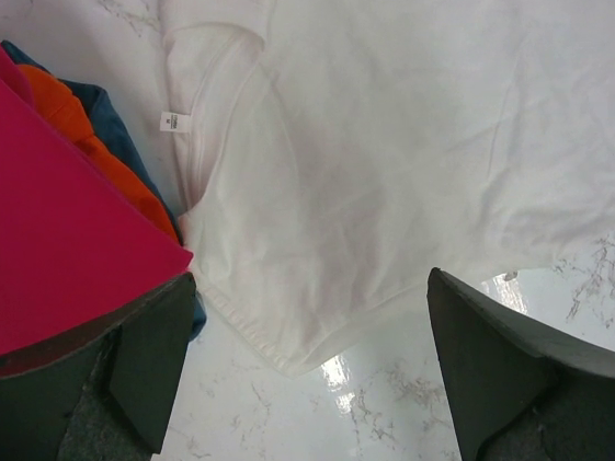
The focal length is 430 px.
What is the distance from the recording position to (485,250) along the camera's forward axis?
0.31 metres

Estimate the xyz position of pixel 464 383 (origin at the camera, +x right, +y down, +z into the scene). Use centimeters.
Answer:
(4.1, 4.0, 11.2)

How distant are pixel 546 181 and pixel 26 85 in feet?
1.09

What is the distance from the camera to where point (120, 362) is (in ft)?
0.30

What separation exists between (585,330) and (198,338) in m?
0.29

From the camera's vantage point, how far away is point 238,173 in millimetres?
318

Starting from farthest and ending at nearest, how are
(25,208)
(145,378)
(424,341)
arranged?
(424,341) > (25,208) > (145,378)

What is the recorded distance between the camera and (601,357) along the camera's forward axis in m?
0.07

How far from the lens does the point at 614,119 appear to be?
0.30 m

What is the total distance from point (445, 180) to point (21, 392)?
0.29 metres

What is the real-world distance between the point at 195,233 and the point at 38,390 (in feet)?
0.86

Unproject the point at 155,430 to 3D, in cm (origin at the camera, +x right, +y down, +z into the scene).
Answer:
(-4.0, 5.2, 11.2)

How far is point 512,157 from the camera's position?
1.005 ft

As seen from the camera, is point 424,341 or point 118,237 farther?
point 424,341

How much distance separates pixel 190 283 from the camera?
14.3 cm

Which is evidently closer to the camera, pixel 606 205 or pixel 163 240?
pixel 163 240

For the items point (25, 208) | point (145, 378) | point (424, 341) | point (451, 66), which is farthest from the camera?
point (424, 341)

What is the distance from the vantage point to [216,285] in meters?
0.33

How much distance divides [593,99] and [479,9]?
0.340ft

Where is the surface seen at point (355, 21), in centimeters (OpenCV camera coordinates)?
(3.4, -14.9, 30.3)

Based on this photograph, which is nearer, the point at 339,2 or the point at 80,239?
the point at 80,239

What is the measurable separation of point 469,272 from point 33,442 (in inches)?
11.68

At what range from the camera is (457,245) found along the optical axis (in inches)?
12.40
